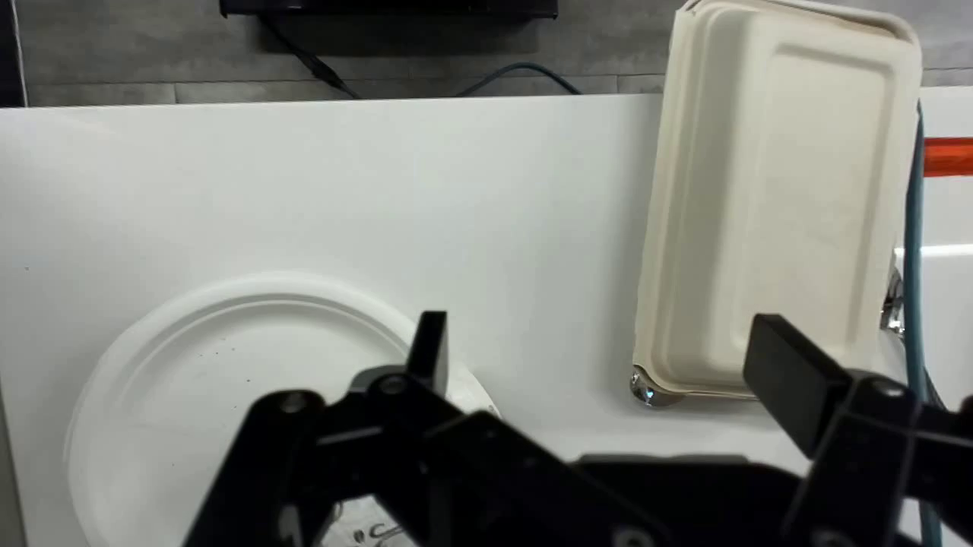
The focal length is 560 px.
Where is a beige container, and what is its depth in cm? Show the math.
Pixel: (798, 198)
Edge pixels: (652, 192), (903, 225)
Apparent span = √((903 - 652)² + (225 - 192)²) = 253 px
Real span ≈ 14.1 cm
Distance = focal length × real span / apparent span = 560 × 14.1 / 253 = 31.2 cm
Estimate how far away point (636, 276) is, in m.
0.370
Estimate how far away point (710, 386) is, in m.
0.324
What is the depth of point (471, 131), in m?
0.350
